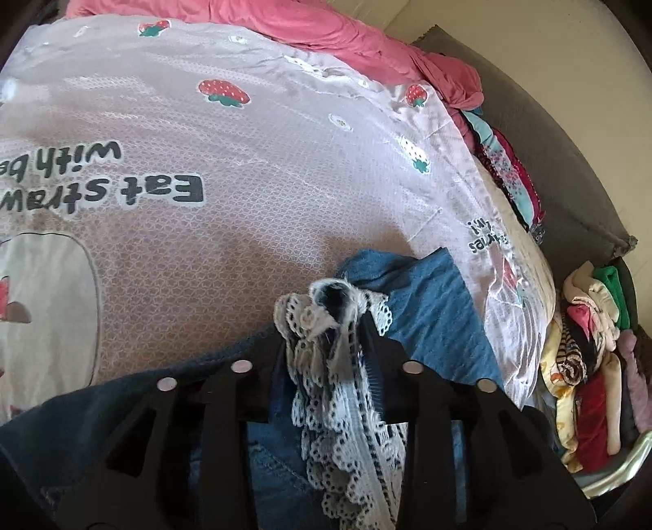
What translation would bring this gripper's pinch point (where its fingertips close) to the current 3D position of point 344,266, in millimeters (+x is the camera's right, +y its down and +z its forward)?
(12, -31, 28)

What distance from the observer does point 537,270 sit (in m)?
0.58

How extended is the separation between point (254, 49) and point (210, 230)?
14.60 inches

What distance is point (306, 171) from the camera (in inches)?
7.81

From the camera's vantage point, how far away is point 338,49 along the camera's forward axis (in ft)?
1.68

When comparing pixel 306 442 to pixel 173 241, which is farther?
pixel 173 241

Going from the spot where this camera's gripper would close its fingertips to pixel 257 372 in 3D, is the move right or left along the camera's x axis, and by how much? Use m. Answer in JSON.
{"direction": "left", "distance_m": 0.022}

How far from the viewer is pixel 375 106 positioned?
401 millimetres

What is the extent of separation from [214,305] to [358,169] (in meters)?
0.20

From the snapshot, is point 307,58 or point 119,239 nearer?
point 119,239

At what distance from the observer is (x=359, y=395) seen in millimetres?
89

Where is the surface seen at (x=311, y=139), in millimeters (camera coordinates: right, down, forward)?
(-14, -120, 230)

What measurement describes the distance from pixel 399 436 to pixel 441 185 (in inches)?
14.74

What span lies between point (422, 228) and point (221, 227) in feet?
0.69

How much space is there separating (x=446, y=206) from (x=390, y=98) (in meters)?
0.33

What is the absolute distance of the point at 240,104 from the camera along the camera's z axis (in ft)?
0.65

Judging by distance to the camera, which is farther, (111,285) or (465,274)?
(465,274)

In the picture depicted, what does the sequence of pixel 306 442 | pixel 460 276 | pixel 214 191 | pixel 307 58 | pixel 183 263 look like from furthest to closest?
pixel 307 58, pixel 460 276, pixel 214 191, pixel 183 263, pixel 306 442

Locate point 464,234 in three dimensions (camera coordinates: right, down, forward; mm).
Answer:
(203, -38, 327)

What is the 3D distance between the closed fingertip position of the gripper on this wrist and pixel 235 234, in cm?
7.1

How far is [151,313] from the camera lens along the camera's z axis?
0.299 feet

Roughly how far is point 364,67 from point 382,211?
603 millimetres

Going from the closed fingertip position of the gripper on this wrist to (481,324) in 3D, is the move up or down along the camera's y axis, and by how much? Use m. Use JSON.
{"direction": "down", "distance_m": 0.021}

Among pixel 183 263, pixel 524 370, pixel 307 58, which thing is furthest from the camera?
pixel 307 58

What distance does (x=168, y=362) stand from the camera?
3.39 inches

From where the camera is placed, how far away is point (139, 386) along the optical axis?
0.07 meters

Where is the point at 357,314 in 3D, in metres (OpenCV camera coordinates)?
(0.013, 0.023, 0.102)
